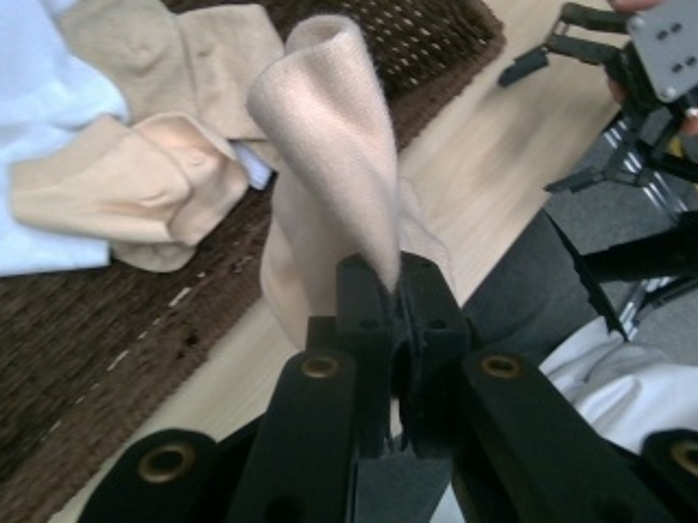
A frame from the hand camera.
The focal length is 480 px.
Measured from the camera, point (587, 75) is 45.3cm away.
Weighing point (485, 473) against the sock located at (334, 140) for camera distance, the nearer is point (485, 473).
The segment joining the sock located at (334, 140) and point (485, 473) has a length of 6.3cm.
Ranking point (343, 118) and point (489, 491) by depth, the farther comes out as point (343, 118).
